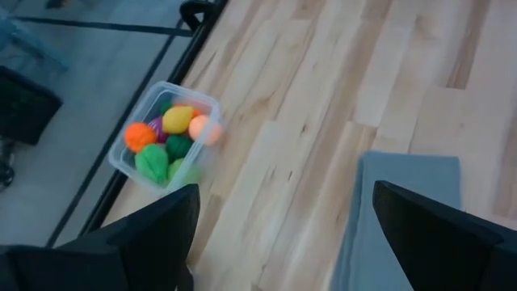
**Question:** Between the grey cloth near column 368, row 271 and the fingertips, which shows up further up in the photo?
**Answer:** the fingertips

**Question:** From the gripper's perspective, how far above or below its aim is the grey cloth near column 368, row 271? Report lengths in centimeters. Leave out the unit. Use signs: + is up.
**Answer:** -17.5

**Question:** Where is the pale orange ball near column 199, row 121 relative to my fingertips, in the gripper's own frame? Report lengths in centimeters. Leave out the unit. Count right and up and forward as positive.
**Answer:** [-11.1, -4.9, 31.8]

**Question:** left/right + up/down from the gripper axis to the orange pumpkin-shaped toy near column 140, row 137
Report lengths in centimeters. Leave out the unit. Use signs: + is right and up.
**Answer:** [-20.5, -7.1]

